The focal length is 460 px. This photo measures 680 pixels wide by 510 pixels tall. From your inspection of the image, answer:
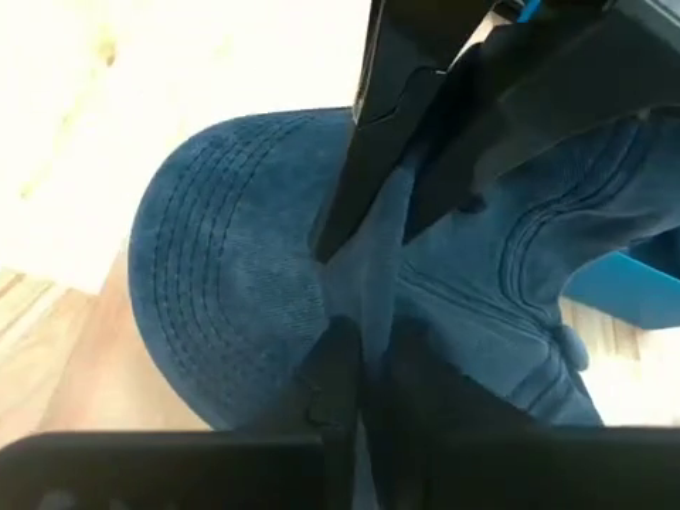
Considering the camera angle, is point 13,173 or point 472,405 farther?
point 13,173

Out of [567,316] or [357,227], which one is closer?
[357,227]

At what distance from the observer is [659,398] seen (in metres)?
0.348

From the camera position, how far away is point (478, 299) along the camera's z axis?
0.392ft

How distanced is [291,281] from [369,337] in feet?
0.106

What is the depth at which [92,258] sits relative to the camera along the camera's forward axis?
0.215m

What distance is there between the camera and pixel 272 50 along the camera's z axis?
32.4 cm

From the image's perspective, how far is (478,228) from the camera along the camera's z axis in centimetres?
11.8

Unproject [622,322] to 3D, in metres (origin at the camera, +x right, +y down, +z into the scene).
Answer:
(0.222, 0.053, 0.367)

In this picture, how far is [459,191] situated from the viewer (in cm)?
10.3

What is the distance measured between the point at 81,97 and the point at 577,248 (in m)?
0.254

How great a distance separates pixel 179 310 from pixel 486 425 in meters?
0.099

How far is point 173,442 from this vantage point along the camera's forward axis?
0.111 feet

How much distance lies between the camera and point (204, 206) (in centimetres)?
12.7

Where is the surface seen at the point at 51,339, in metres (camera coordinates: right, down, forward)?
(-0.125, 0.037, 0.193)

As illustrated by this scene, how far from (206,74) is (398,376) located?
0.884 feet

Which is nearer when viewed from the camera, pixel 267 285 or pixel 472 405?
pixel 472 405
